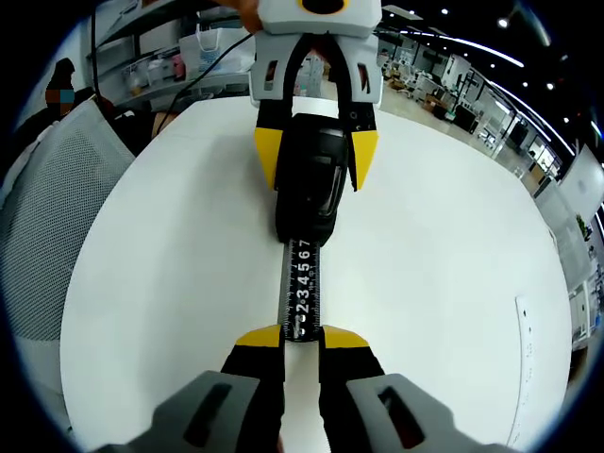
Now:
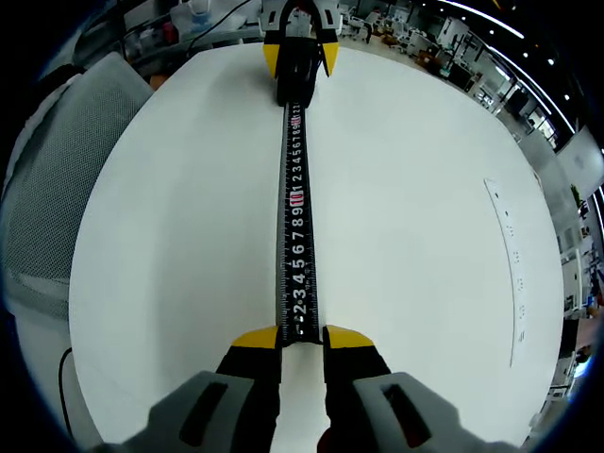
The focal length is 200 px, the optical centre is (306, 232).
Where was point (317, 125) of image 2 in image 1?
[334, 284]
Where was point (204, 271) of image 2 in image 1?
out of view
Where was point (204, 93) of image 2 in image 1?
[180, 189]
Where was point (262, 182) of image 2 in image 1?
hidden
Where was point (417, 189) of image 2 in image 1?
[447, 362]
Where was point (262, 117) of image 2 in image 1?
[254, 265]
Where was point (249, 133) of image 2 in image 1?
[235, 300]
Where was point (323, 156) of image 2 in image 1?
hidden
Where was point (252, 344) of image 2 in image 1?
on the gripper
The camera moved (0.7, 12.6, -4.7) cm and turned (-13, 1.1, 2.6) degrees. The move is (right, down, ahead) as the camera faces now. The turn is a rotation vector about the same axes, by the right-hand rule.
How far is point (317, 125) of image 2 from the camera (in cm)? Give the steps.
Same point in image 1: (334, 284)
Lens distortion: too large to triangulate
Depth by eye ~ 20.2 cm
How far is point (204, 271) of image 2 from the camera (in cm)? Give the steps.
Same point in image 1: out of view, so can't triangulate
Depth by eye ~ 13.4 cm
